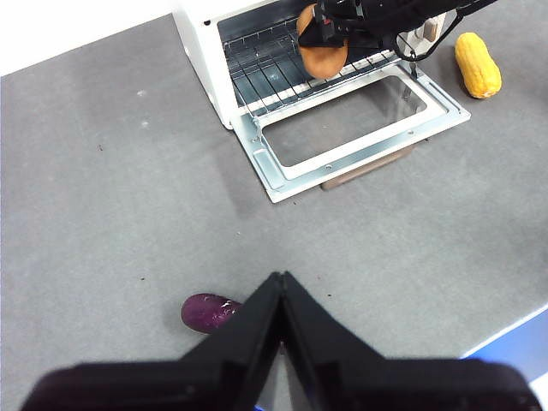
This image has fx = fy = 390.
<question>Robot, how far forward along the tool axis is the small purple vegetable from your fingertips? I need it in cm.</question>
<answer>approx. 25.0 cm</answer>
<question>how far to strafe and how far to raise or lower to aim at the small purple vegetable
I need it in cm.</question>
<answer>7.7 cm to the left, then 18.4 cm down</answer>
